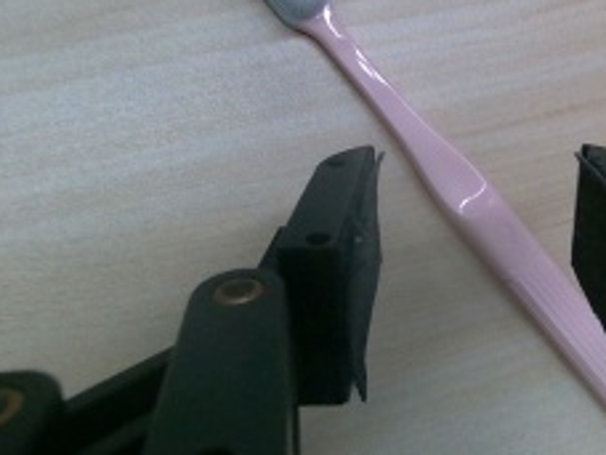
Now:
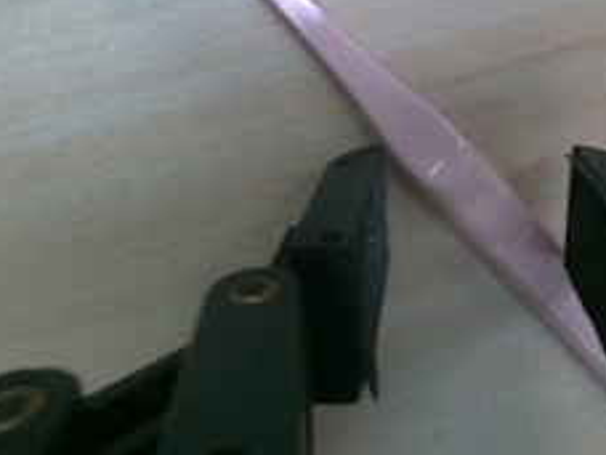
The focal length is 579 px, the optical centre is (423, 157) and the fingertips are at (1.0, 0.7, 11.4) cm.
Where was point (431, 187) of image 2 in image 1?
[461, 219]
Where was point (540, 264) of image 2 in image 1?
[547, 286]
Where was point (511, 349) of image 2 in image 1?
[513, 362]
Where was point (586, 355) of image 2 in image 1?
[584, 368]
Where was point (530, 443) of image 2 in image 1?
[525, 451]
